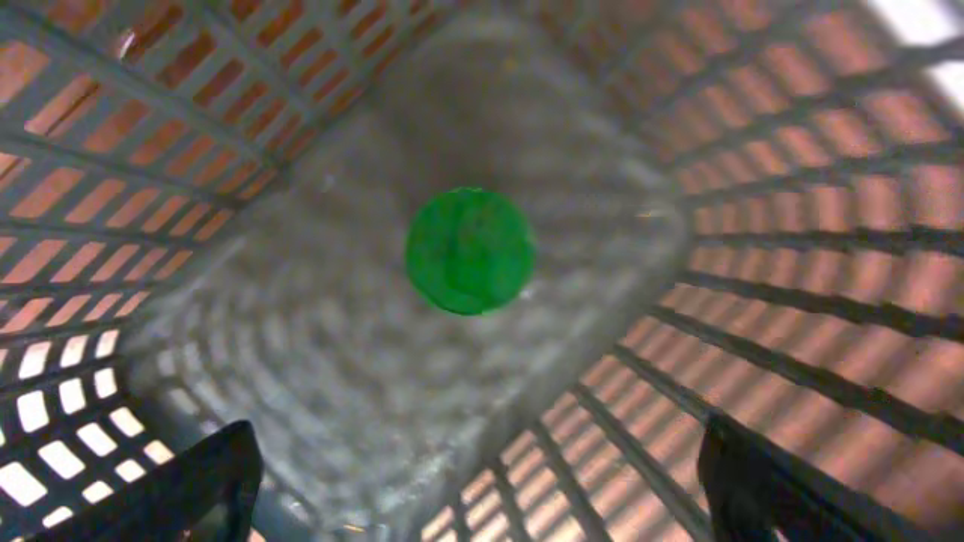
Query: does the gripper need to shift right to line up with the basket at (784, 226)
Write 1 for yes and 0 for no.
Result: 1
Query: What is the remaining forward travel for the fingers to reach the green ball at (470, 250)?
Result: Looks like 15.7 centimetres.
Query: Camera distance of the basket at (784, 226)?
Result: The camera is 25.4 centimetres from the basket at (784, 226).
Query: how much left or right till im lined up with the green ball at (470, 250)
Result: Close to 0.6 centimetres left.
